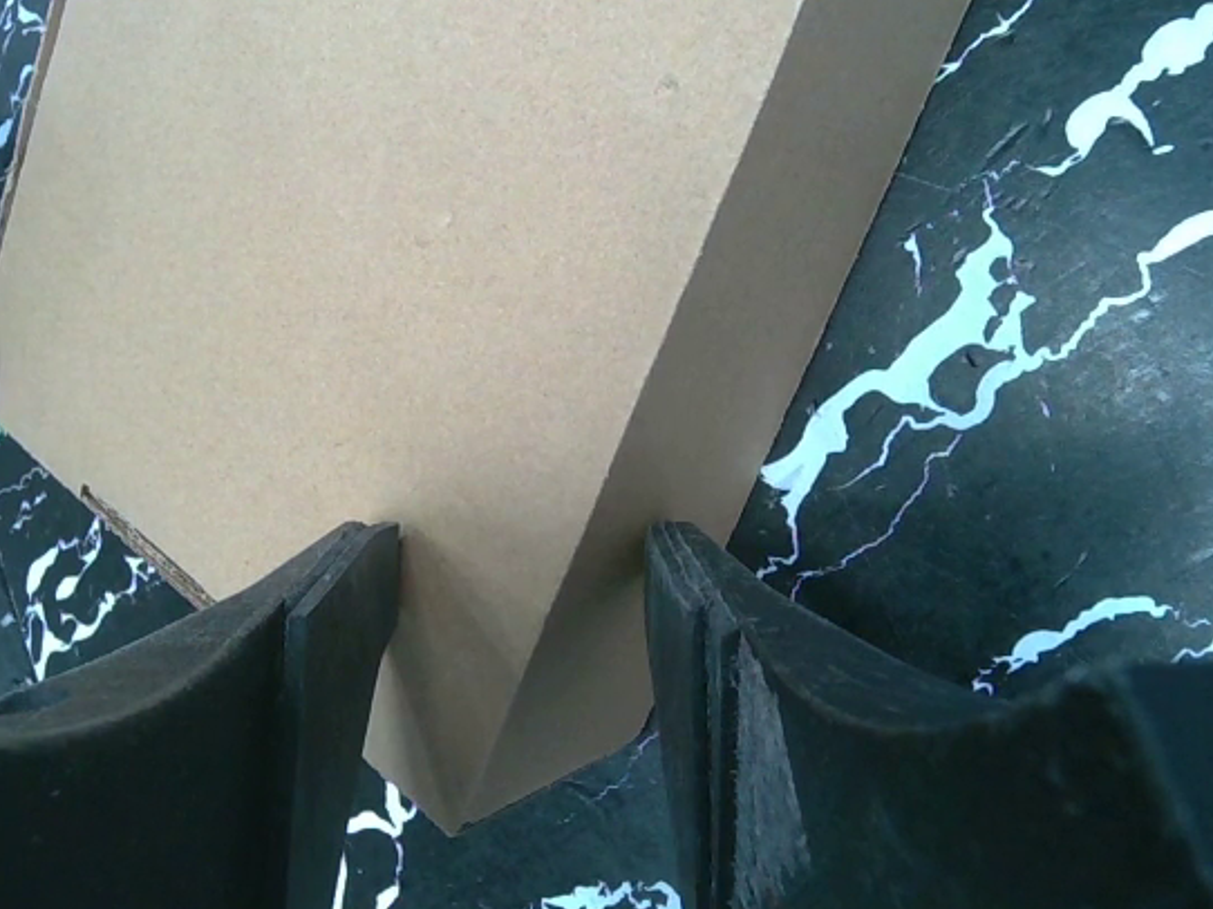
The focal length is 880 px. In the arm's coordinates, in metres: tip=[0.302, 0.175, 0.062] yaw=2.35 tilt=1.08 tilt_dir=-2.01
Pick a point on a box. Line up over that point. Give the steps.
Box: at (442, 218)
Going straight down, the gripper lands at: (513, 539)
Error right in the image ~ -0.005 m
Error up in the image ~ 0.053 m
Image right, in the arm's axes = (cos(yaw), sin(yaw)) = (cos(2.35), sin(2.35)) = (-0.703, 0.711)
Image up, in the arm's axes = (-sin(yaw), cos(yaw)) = (-0.711, -0.703)
Move = error right * image right + error up * image up = -0.005 * (-0.703, 0.711) + 0.053 * (-0.711, -0.703) = (-0.034, -0.041) m
Target = tip + move = (0.302, 0.175) + (-0.034, -0.041) = (0.268, 0.134) m
Length of the move = sqrt((-0.034)**2 + (-0.041)**2) = 0.053 m
Already lined up (within 0.02 m)? 0.053 >= 0.02, so no
